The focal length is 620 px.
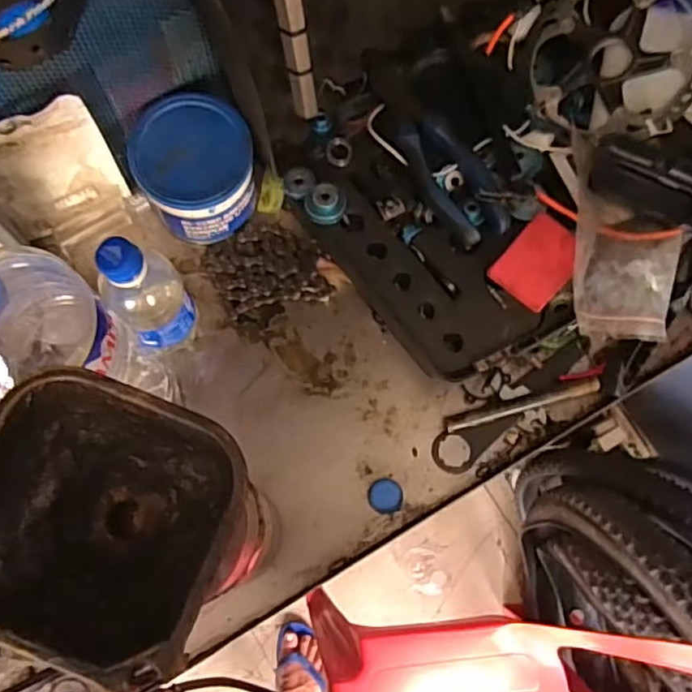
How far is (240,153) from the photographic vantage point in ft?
1.807

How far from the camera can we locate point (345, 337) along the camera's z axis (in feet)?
1.960

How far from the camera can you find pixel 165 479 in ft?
0.810

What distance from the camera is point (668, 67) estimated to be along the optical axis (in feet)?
1.853

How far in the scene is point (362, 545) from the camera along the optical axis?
0.543m

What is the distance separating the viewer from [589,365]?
0.598 meters

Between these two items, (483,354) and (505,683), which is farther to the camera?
(505,683)

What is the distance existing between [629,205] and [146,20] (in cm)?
42.3

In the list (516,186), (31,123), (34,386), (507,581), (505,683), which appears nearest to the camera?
(34,386)

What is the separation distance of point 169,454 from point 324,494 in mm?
338

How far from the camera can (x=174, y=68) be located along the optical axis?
54.0 cm

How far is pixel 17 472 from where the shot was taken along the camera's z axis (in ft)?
0.735

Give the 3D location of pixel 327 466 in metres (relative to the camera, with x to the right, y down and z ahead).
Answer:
(-0.018, 0.112, 0.568)

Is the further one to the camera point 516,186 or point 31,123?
point 516,186

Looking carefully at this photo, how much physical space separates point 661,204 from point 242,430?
42.4 cm

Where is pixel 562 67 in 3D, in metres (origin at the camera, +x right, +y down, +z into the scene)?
(0.202, -0.258, 0.620)

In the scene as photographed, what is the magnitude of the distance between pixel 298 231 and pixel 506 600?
1039mm

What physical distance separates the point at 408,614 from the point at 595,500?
1.751 feet

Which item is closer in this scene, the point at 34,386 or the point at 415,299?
the point at 34,386

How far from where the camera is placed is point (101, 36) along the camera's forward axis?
47.3 cm

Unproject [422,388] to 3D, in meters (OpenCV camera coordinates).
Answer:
(0.070, 0.041, 0.585)

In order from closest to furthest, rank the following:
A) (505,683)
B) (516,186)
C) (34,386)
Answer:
(34,386) < (516,186) < (505,683)

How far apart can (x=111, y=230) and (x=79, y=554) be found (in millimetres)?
431
